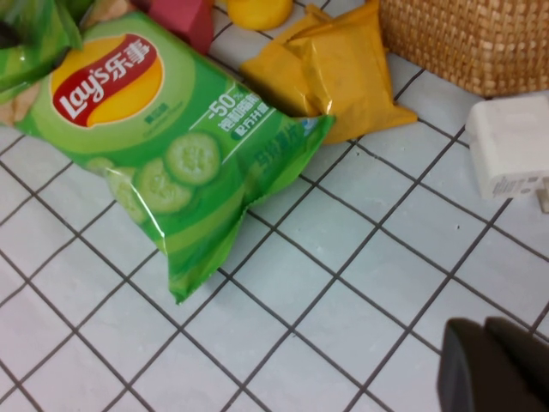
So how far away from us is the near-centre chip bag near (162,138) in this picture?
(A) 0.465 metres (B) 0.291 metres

(B)

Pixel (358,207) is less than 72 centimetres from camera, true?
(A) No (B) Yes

(B)

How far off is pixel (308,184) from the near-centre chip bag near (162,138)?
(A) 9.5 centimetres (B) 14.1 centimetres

(A)

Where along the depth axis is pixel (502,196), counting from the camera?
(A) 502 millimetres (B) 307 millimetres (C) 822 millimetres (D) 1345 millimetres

(B)

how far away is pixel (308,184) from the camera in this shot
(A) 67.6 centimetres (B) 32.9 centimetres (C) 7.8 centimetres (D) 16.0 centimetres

(B)

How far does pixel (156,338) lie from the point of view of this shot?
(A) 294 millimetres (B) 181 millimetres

(A)

